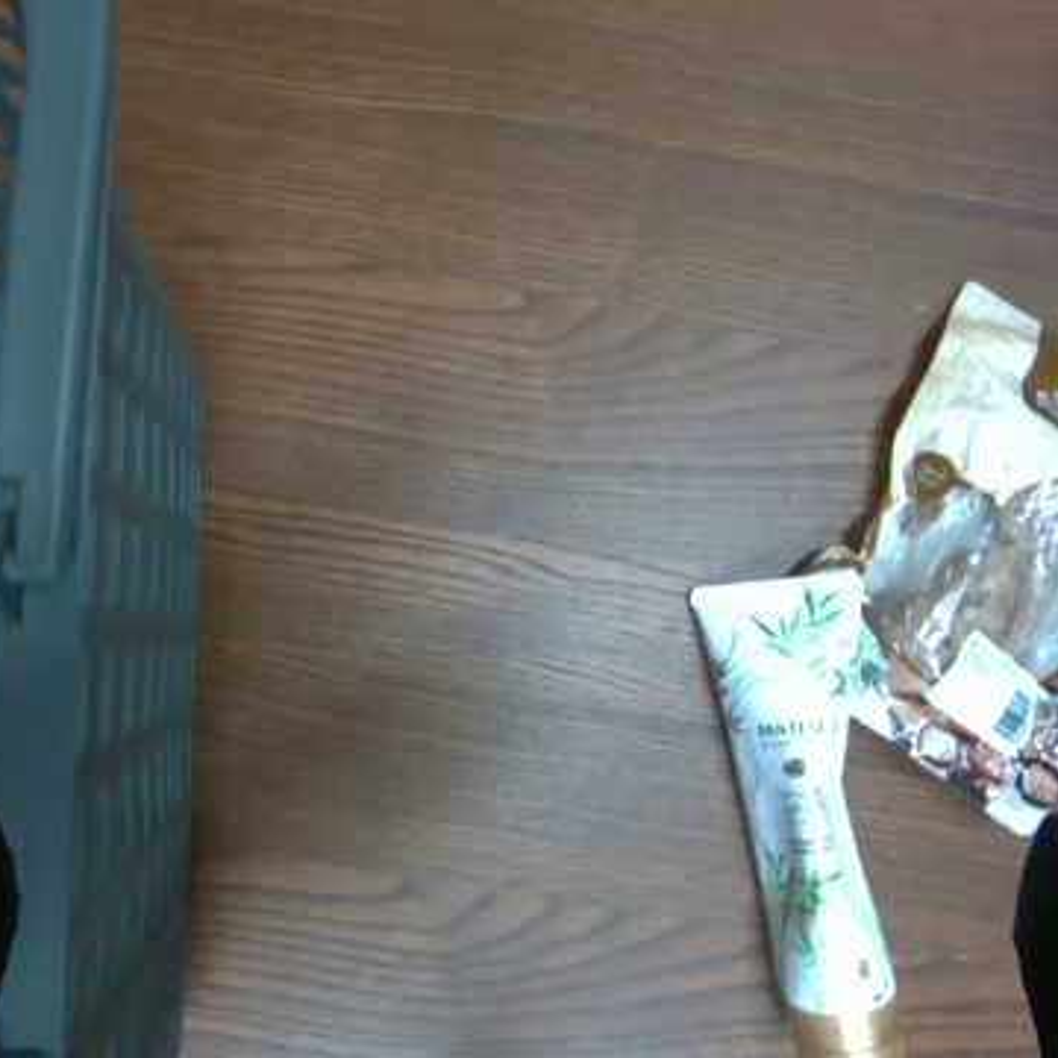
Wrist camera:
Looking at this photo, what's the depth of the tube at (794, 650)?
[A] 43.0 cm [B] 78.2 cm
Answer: A
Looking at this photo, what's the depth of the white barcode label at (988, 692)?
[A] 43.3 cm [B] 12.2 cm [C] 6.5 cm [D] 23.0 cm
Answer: A
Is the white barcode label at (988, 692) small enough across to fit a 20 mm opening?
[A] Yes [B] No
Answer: B
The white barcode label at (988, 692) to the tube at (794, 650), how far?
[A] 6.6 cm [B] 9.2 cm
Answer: B
